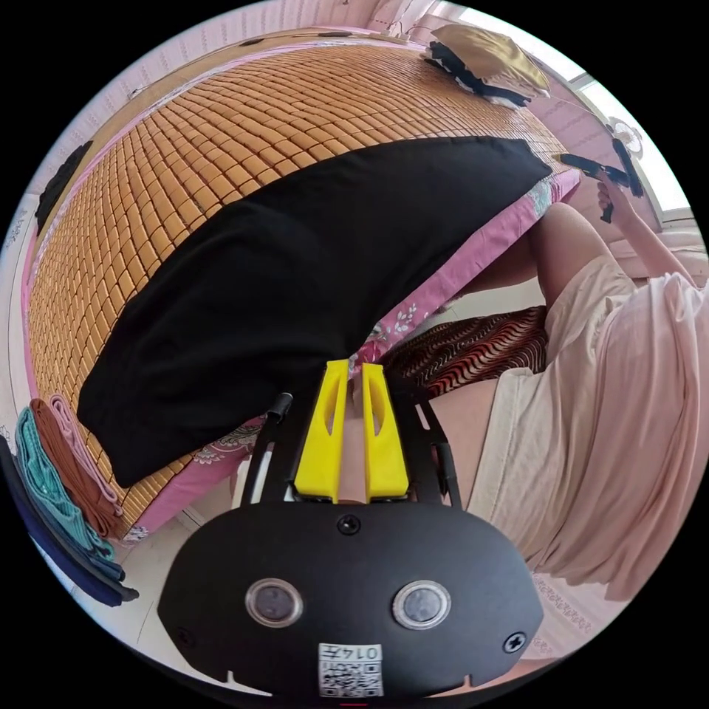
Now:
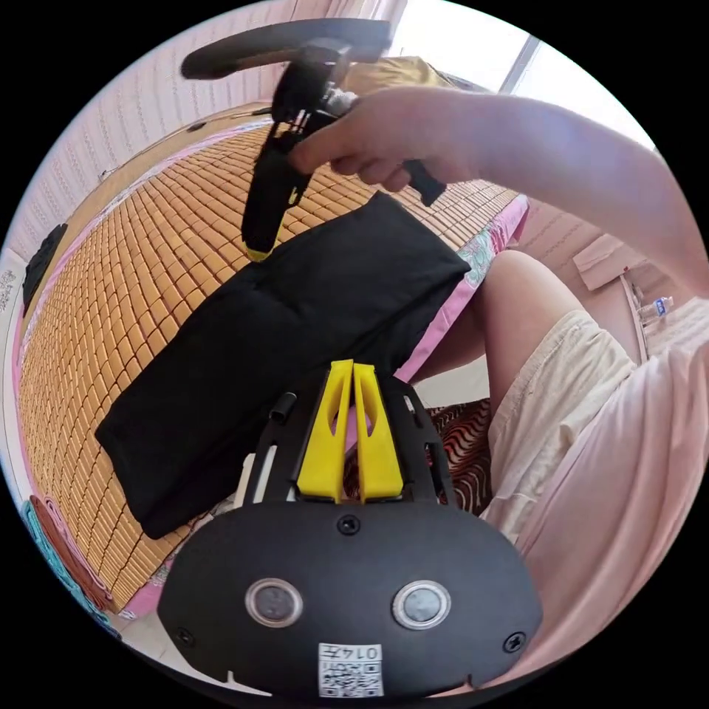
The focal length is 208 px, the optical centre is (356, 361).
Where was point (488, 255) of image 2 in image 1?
[547, 201]
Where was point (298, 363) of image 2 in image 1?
[438, 213]
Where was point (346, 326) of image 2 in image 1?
[467, 203]
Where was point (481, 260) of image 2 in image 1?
[543, 203]
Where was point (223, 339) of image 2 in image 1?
[374, 179]
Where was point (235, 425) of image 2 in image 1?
[387, 243]
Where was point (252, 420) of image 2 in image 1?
[402, 242]
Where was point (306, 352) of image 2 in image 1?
[442, 208]
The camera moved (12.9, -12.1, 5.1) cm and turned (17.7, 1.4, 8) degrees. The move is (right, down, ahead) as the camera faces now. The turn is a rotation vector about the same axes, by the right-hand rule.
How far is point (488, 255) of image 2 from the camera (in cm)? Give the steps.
Match in image 1: (547, 201)
Lens distortion: too large to triangulate
Estimated depth ≈ 34.7 cm
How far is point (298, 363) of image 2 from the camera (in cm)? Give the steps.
Match in image 1: (438, 213)
Lens distortion: too large to triangulate
Estimated depth ≈ 20.0 cm
